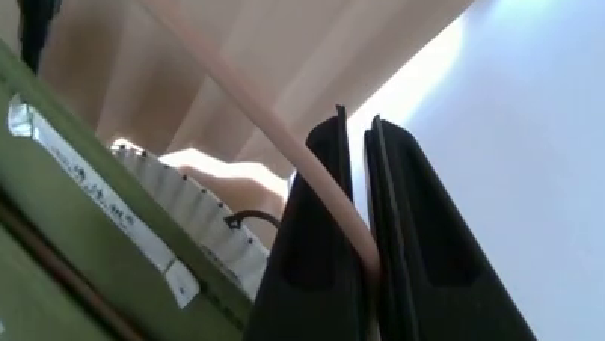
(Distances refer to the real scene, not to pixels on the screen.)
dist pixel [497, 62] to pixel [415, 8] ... 0.187 m
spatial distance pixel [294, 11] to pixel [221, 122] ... 0.391 m
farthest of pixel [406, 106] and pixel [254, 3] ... pixel [406, 106]
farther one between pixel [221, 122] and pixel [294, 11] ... pixel [221, 122]
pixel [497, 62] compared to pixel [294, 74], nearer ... pixel [497, 62]
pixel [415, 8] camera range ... 0.933 m
